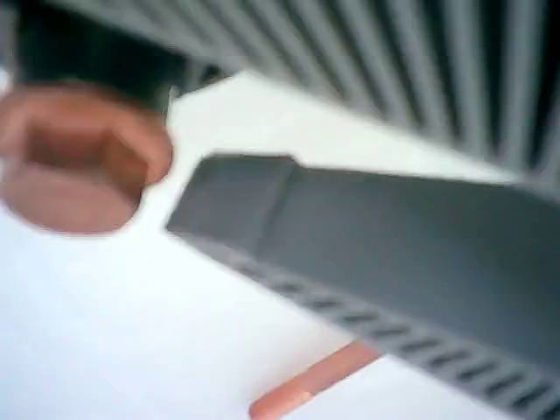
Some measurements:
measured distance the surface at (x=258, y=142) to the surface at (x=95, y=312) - 17 cm
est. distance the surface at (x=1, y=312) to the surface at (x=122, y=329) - 8 cm
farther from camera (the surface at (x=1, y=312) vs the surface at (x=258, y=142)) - the surface at (x=258, y=142)
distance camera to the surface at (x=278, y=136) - 32 cm
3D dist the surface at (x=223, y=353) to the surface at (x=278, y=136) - 18 cm
